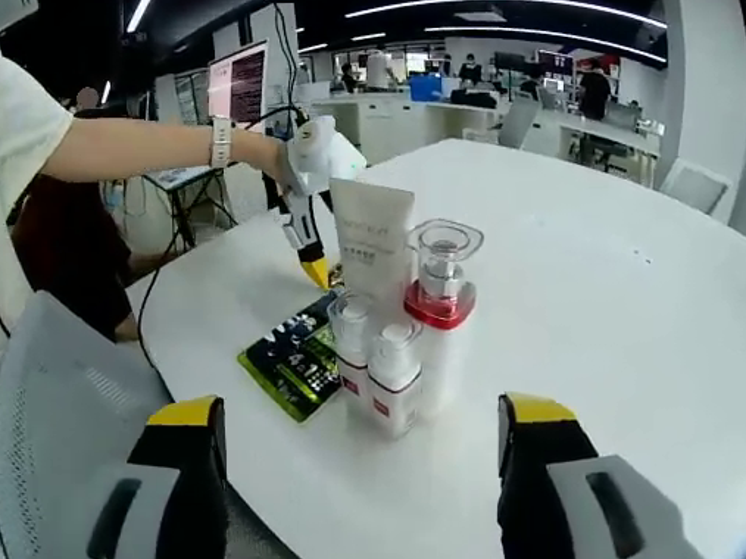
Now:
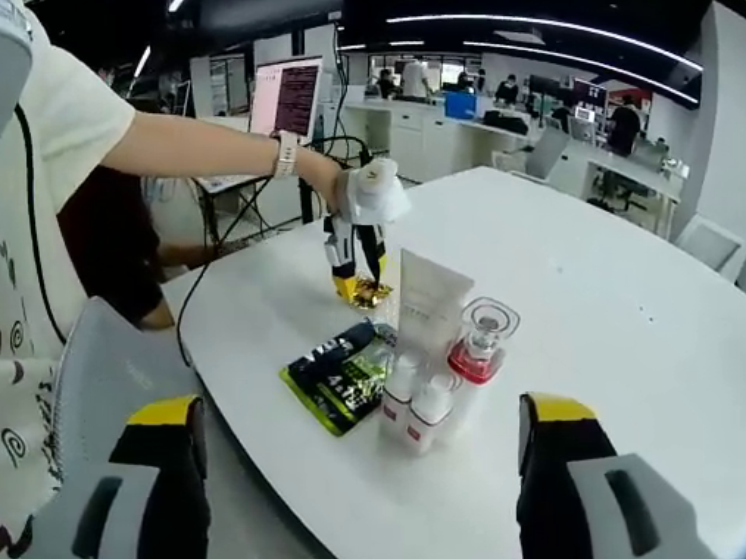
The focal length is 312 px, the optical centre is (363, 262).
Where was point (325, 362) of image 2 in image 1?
[287, 341]
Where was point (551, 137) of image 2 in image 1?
[520, 108]
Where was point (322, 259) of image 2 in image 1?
[286, 244]
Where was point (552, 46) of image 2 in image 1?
[513, 22]
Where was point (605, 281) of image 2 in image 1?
[592, 230]
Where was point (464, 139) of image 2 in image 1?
[433, 122]
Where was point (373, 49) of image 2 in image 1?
[335, 47]
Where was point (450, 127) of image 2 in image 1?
[418, 110]
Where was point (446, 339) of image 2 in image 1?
[397, 278]
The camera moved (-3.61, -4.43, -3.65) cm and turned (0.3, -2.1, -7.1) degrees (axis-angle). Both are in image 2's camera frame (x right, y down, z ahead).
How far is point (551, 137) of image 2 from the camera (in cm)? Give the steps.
Same point in image 1: (520, 108)
Lens distortion: too large to triangulate
Estimated depth ≈ 175.9 cm
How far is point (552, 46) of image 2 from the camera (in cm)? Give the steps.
Same point in image 1: (513, 22)
Lens distortion: too large to triangulate
Estimated depth ≈ 353.0 cm
